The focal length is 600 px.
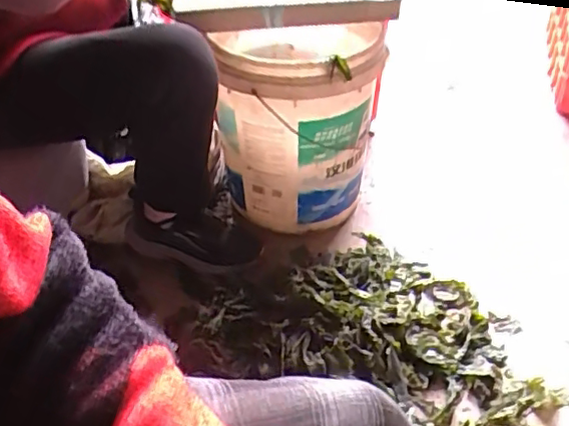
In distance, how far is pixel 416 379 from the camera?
2.965ft

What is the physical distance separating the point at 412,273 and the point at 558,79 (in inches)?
44.07

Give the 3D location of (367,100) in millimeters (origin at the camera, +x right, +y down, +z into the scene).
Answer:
(153, -208, 1113)

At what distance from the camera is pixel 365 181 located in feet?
4.410

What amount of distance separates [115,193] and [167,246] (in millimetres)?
133

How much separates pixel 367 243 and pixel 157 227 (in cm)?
40.3

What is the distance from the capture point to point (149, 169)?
3.318ft

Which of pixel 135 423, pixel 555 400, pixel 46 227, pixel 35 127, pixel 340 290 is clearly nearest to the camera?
pixel 135 423

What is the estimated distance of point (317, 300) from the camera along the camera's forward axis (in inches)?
37.87

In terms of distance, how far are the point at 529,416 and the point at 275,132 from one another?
56.7 cm

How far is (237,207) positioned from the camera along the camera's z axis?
1186 mm

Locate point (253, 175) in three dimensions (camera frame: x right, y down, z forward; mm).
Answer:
(-54, -67, 1075)

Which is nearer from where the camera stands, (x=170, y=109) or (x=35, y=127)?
(x=170, y=109)

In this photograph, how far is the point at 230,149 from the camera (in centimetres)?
109.7

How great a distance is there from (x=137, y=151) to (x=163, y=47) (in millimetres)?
229

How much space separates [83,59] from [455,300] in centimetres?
74.9

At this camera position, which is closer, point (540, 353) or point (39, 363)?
point (39, 363)

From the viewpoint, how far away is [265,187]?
1.077 m

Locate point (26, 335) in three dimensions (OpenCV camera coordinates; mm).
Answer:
(-128, 61, 299)

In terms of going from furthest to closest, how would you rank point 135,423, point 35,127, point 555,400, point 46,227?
point 35,127
point 555,400
point 46,227
point 135,423

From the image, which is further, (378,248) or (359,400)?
(378,248)

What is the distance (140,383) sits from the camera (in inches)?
12.32

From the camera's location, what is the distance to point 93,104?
1.048 metres
